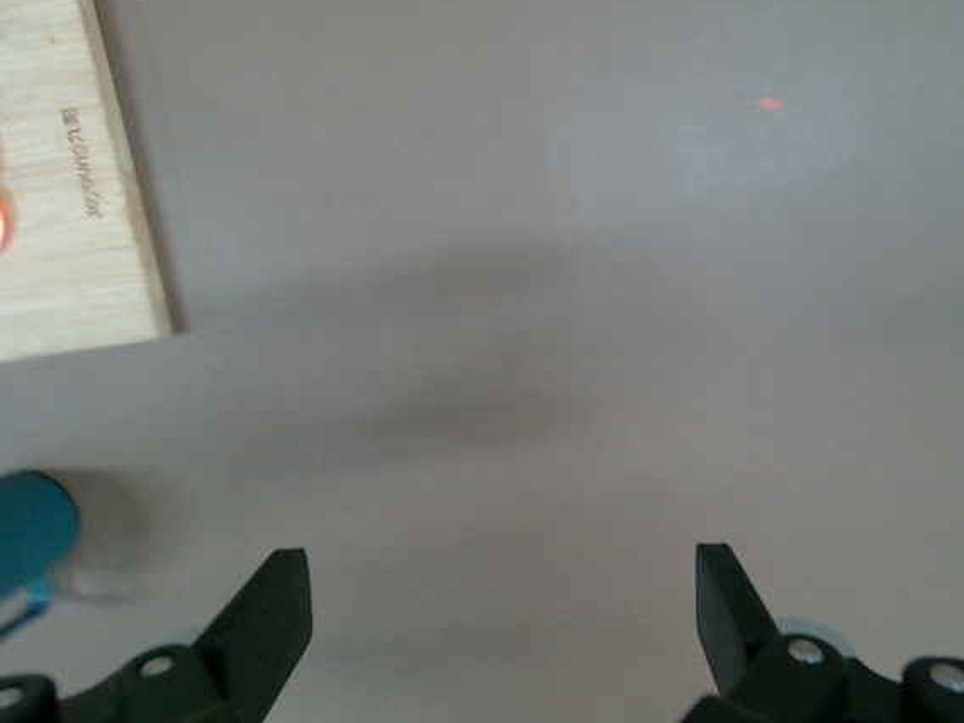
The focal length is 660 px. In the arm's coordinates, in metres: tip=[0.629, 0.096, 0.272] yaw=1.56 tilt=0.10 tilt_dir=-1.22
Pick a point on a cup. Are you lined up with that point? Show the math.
Cup: pixel (31, 526)
Spot straight below the gripper: (565, 346)
Error right in the picture ~ -0.363 m
Error up in the picture ~ -0.121 m
Picture right, in the arm's axes = (cos(yaw), sin(yaw)) = (cos(1.56), sin(1.56)) = (0.011, 1.000)
Picture up, in the arm's axes = (-sin(yaw), cos(yaw)) = (-1.000, 0.011)
Move = error right * picture right + error up * picture up = -0.363 * (0.011, 1.000) + (-0.121) * (-1.000, 0.011) = (0.117, -0.364) m
Target = tip + move = (0.629, 0.096) + (0.117, -0.364) = (0.746, -0.268) m
Length of the move = sqrt(0.117**2 + (-0.364)**2) = 0.382 m
Lined up (within 0.02 m)? 0.382 >= 0.02, so no
